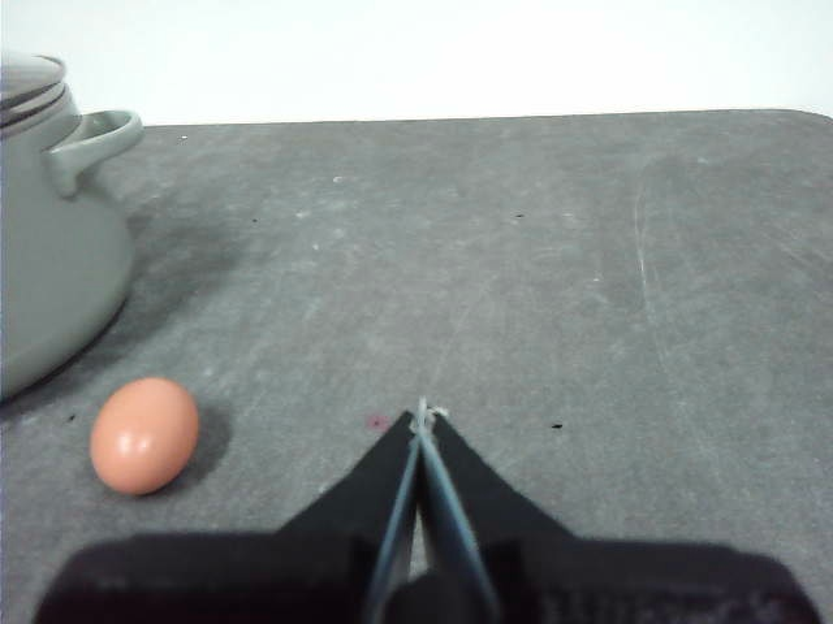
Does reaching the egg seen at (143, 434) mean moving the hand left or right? The egg seen at (143, 434)? left.
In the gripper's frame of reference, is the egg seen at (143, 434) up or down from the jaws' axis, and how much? Nudge it 66 mm down.
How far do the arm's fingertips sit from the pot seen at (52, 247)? Close to 257 mm.
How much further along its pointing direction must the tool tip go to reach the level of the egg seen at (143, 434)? I'd say 96 mm.
